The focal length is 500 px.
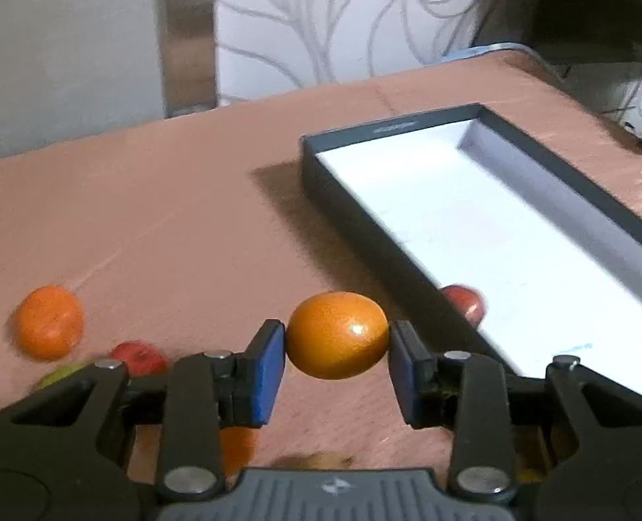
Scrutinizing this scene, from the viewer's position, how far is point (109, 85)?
1.477 feet

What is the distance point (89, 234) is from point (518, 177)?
32.9cm

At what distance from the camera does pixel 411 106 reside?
477 millimetres

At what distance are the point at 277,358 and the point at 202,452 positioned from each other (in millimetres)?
68

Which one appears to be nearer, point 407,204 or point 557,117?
point 407,204

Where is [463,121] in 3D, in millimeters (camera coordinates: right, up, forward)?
(122, 118, 401)

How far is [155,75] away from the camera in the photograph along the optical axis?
467 mm

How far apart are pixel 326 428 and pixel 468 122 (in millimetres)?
294

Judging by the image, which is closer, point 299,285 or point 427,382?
point 427,382

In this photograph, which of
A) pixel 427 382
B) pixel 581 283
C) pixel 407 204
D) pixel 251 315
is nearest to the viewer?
pixel 427 382

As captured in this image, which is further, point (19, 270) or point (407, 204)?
point (407, 204)

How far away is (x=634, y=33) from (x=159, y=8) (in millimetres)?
790

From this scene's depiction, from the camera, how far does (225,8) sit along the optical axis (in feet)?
1.66

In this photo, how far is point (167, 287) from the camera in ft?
0.93

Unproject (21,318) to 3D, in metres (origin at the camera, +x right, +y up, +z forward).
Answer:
(-0.154, -0.033, 0.222)

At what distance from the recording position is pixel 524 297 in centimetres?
28.8

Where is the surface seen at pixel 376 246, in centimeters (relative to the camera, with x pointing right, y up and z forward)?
(3.1, 0.8, 28.0)

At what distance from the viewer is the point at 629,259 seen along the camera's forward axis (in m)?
0.30

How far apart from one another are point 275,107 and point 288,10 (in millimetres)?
172

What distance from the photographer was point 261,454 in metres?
0.21

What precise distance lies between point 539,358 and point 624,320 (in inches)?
3.04

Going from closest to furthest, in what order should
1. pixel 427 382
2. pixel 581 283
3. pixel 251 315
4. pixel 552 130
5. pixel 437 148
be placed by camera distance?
pixel 427 382 → pixel 251 315 → pixel 581 283 → pixel 437 148 → pixel 552 130

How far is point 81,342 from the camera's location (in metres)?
0.25
